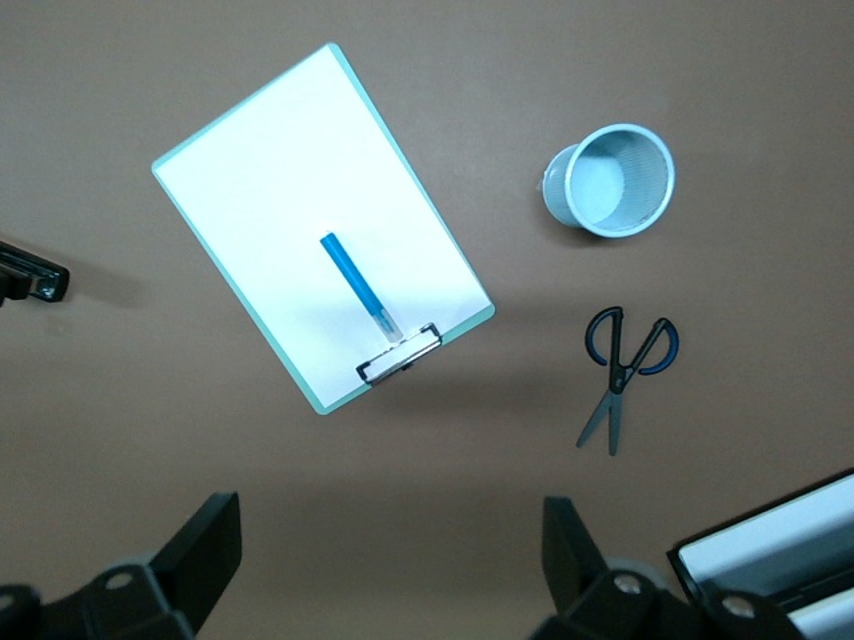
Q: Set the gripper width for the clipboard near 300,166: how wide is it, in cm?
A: 22 cm
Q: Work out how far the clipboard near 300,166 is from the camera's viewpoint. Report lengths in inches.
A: 20 in
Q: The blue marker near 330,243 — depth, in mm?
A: 512 mm
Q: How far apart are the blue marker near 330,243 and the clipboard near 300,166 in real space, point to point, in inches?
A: 3 in
